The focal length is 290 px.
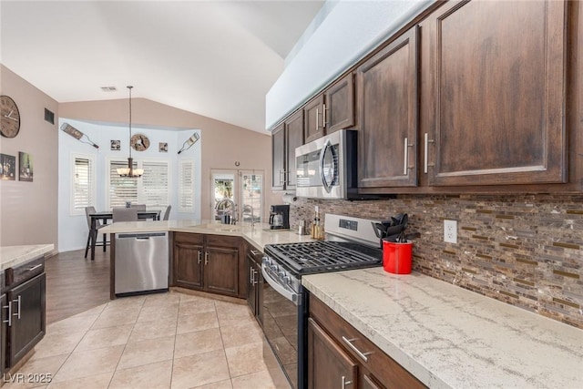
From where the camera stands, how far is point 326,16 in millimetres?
2283

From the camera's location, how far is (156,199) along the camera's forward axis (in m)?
7.34

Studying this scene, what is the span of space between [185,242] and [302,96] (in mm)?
2392

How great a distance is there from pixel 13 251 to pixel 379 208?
2.72 meters

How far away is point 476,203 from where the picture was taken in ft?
4.32

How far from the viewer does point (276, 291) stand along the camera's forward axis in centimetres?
191

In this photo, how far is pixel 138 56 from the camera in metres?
4.49

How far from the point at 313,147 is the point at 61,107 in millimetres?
6700

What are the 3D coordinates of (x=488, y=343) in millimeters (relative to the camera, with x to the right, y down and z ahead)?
(599, 454, 871)

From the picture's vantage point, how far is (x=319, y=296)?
1359 mm

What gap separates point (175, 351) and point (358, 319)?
204 centimetres

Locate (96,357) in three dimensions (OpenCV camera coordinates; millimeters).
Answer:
(-1580, 1319, 2320)

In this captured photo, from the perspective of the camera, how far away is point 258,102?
548cm

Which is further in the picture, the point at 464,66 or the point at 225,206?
the point at 225,206

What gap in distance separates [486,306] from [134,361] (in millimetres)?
2473

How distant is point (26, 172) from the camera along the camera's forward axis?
4.92 m

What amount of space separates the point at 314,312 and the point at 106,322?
260 centimetres

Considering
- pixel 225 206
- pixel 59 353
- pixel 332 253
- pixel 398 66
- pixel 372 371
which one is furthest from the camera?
pixel 225 206

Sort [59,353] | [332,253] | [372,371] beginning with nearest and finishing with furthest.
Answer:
[372,371]
[332,253]
[59,353]

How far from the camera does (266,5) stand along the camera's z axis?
8.46 feet

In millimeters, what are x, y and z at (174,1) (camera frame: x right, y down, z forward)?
(-1200, -1980, 2941)

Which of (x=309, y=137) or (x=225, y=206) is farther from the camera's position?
(x=225, y=206)

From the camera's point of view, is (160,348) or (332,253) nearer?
(332,253)
